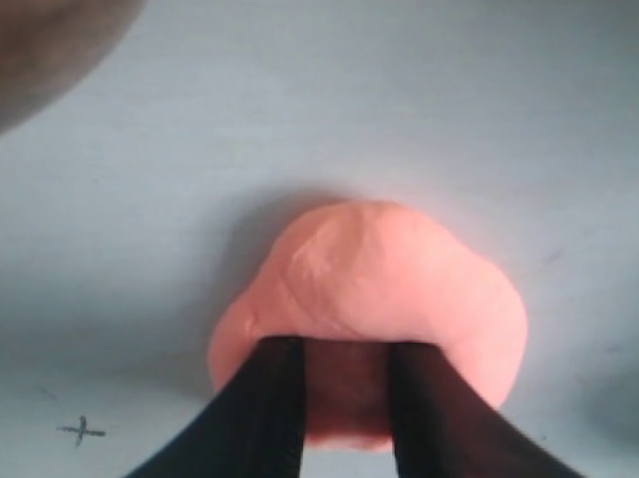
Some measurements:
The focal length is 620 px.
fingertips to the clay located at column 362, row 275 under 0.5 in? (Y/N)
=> N
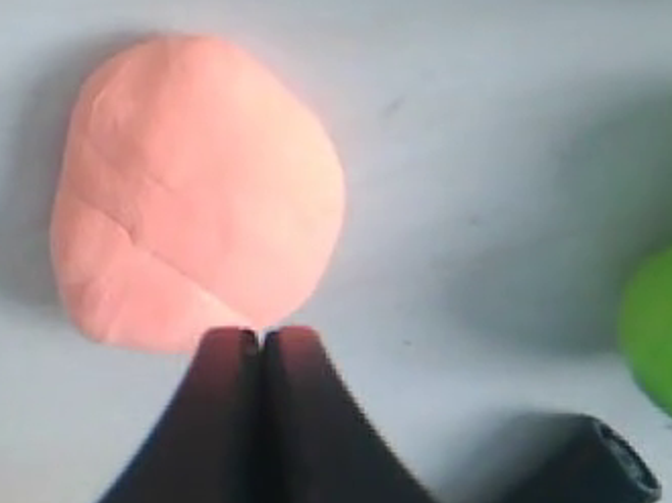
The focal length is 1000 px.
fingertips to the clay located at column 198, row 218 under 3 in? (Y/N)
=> Y
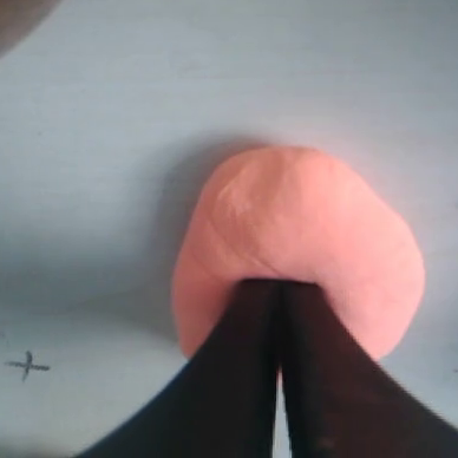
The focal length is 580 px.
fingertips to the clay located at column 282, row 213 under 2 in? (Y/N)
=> Y
